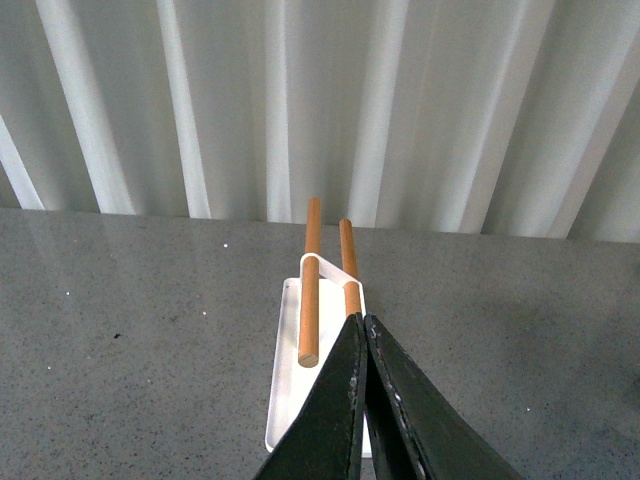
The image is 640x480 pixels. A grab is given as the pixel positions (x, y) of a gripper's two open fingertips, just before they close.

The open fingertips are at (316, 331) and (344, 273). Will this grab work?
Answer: No

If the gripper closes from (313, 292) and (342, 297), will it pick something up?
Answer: No

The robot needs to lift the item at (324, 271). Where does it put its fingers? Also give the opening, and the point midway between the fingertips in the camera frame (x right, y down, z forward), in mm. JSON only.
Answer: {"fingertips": [[288, 288], [368, 301]], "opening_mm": 74, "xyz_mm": [8, 44, 362]}

